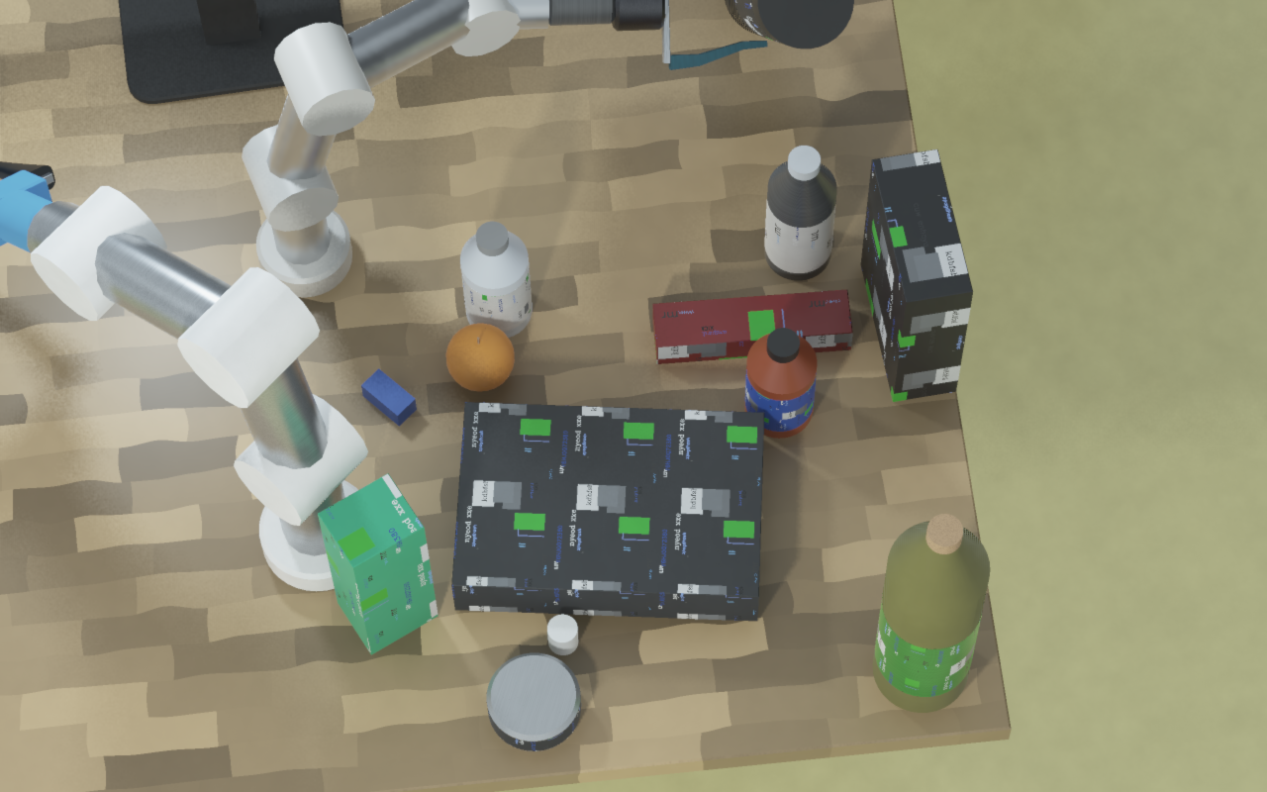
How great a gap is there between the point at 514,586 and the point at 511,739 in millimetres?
138

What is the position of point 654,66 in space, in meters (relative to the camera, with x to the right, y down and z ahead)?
(0.021, -0.328, 3.432)

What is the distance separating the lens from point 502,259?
3.194 m

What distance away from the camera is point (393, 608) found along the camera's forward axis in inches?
121.99

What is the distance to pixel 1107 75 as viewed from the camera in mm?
4517

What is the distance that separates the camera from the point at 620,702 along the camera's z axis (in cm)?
313.6

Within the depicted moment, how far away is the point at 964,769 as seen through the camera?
409.7 cm

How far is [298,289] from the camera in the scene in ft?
10.836

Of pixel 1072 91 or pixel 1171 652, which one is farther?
pixel 1072 91

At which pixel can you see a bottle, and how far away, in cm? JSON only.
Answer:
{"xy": [800, 216], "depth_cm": 321.2}

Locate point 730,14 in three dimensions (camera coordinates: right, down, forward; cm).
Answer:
(9.4, -36.8, 331.8)

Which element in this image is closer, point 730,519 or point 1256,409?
point 730,519

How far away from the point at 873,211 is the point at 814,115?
0.245 m

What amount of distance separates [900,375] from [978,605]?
13.40 inches

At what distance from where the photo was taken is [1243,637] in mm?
4168

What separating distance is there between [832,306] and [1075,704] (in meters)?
1.033

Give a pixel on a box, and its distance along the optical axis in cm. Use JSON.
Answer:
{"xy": [609, 512], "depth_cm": 315.4}

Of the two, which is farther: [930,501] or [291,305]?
[930,501]

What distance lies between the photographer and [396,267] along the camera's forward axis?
10.940 feet
